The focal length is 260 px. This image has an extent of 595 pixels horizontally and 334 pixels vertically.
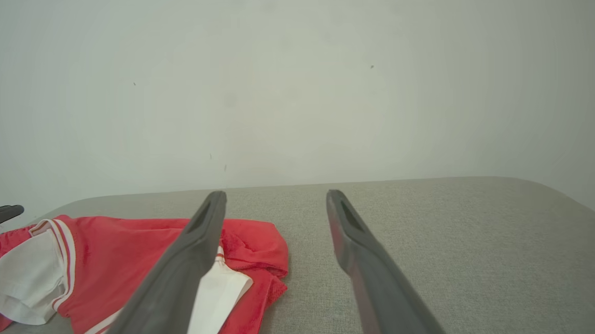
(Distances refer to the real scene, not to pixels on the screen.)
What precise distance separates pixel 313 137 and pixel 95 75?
1.844 feet

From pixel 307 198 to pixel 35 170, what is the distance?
0.894 meters

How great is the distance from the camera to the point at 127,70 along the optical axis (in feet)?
2.001

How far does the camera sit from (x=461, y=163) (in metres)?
0.570

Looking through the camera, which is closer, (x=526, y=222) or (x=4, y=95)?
(x=526, y=222)

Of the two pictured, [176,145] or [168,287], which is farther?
[176,145]

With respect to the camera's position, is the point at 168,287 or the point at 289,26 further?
the point at 289,26

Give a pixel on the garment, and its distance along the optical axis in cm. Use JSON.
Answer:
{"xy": [125, 249], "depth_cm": 28.0}

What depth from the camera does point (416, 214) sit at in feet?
1.141

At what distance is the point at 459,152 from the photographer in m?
0.564

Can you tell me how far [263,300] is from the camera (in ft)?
0.706

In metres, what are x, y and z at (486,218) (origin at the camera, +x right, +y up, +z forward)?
(0.238, -0.065, 0.322)

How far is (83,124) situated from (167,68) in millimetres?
307

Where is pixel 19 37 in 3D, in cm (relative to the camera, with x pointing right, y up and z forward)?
(-71.3, 33.8, 61.8)

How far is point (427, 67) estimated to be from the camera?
1.733ft

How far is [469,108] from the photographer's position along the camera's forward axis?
53.8 centimetres

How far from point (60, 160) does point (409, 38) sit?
964mm

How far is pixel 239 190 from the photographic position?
51.3cm
